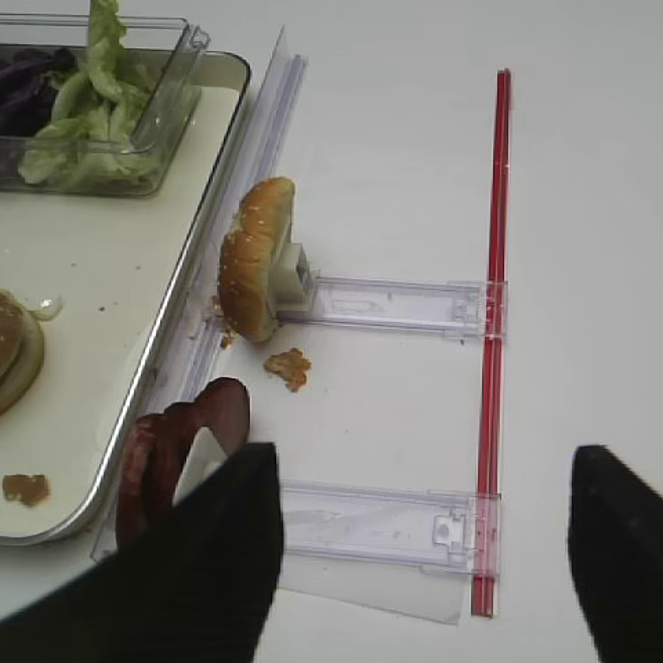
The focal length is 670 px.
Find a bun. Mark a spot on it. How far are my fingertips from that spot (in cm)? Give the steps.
Where the fingertips would meet: pixel (425, 497), depth ≈ 11.9 cm
Bun: pixel (261, 228), depth ≈ 33.6 cm
Forward = object depth − fingertip depth = 33.6 − 11.9 = 21.7 cm
Right of the fingertips ≈ -8.2 cm
Down from the fingertips ≈ -7.4 cm
Total distance = √(forward² + right² + down²) = √(21.7² + (-8.2)² + (-7.4)²) = 24.3 cm
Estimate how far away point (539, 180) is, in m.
0.461
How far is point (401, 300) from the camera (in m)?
0.405
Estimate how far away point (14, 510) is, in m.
0.333
